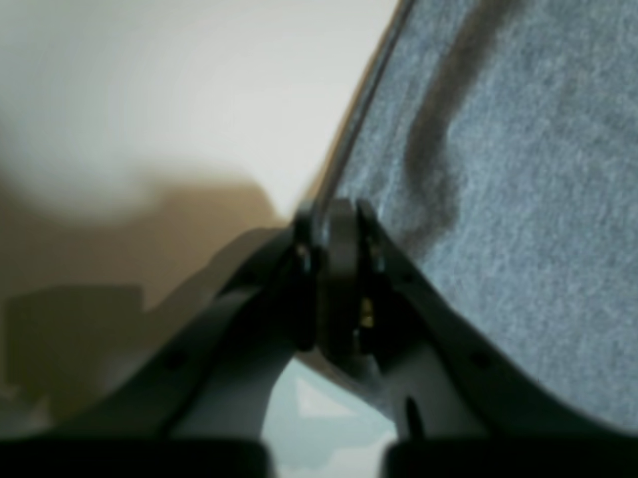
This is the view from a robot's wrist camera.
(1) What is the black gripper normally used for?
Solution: gripping and holding things
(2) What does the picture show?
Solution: A black gripper is at the edge of a piece of grey fabric lying on a pale surface, with shadows to the left.
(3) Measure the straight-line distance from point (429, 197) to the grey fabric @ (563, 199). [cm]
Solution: 6.2 centimeters.
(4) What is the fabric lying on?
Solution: a pale, whitish surface
